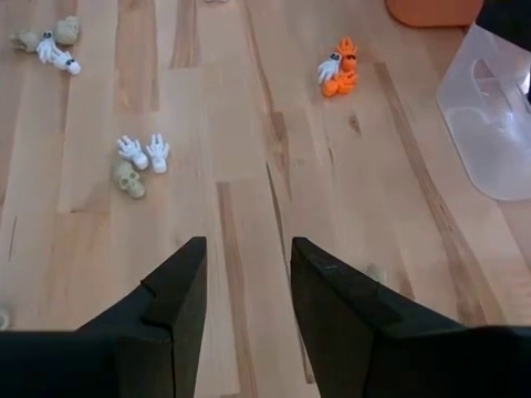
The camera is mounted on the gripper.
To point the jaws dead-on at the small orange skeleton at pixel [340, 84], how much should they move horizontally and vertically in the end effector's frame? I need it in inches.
3.8 inches right, then 1.5 inches up

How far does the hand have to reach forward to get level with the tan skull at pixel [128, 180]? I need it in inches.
roughly 6.9 inches

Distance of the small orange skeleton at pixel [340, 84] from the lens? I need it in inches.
roughly 12.8 inches

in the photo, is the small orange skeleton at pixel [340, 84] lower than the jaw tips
no

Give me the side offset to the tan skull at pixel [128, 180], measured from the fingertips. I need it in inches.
3.3 inches left

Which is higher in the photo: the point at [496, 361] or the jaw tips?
the jaw tips

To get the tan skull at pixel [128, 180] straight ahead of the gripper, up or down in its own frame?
down

